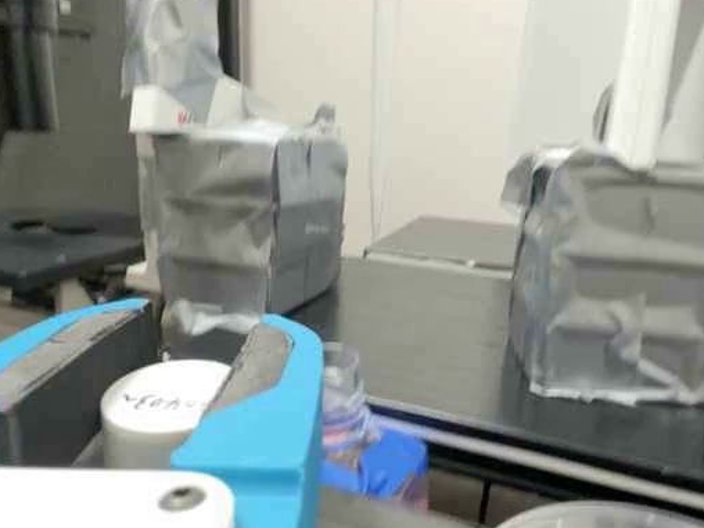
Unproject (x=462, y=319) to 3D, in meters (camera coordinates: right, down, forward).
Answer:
(0.073, 0.037, 0.398)

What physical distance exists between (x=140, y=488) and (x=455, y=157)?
3.632 ft

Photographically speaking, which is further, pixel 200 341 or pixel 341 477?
pixel 200 341

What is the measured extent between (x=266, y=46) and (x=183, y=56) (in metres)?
0.955

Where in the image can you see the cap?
[160,403]

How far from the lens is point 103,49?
3.884 ft

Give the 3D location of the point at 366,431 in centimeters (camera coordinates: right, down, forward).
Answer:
(0.6, 7.0, 24.9)

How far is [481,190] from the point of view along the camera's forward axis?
1120mm

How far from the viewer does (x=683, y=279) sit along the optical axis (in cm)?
27.6

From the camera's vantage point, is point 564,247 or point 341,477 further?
point 564,247

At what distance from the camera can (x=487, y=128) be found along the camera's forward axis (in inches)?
43.06

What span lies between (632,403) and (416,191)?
0.915m

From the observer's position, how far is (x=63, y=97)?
117.3 centimetres

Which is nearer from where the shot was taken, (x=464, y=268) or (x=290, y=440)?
(x=290, y=440)

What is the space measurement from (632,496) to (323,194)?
0.257 m

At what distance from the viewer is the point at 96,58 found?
3.870ft

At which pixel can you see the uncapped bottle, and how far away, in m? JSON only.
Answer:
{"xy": [341, 397], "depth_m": 0.239}

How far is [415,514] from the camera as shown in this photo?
196 millimetres

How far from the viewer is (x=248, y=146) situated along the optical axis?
355mm
